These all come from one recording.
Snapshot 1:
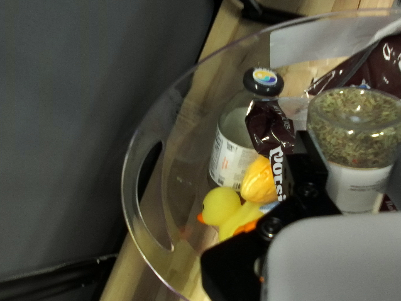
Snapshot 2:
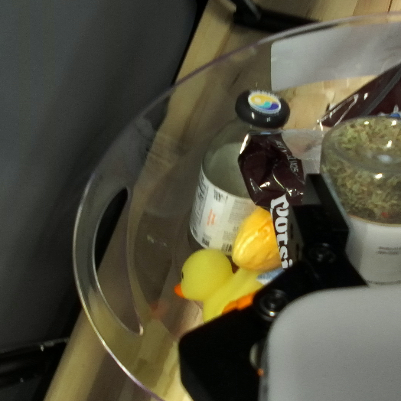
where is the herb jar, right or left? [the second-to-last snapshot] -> Right.
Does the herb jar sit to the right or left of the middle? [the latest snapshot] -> Right.
